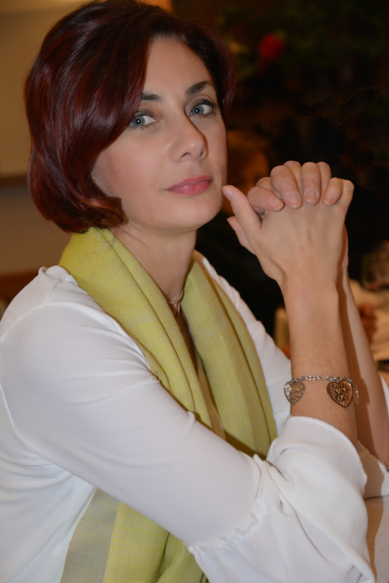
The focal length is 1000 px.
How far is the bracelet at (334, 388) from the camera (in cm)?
87.5
